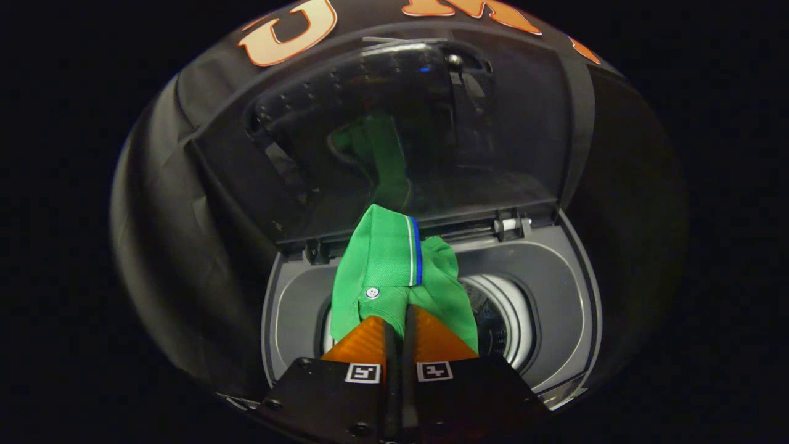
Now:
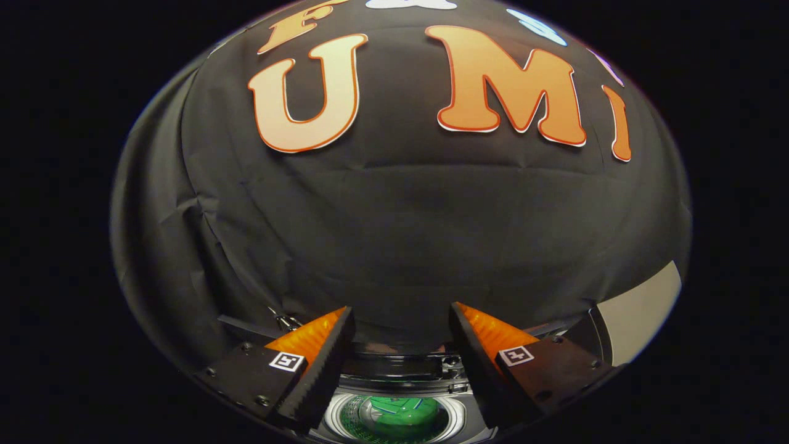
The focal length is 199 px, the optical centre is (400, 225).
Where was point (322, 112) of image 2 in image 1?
[307, 30]
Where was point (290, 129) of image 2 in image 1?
[279, 49]
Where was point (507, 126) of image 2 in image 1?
[462, 13]
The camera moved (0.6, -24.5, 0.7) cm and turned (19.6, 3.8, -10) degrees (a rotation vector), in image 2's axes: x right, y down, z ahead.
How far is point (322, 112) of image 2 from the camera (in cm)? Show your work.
Same point in image 1: (307, 30)
Lens distortion: too large to triangulate
Estimated depth ≈ 31.5 cm
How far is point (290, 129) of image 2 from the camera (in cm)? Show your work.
Same point in image 1: (279, 49)
Lens distortion: too large to triangulate
Estimated depth ≈ 33.7 cm
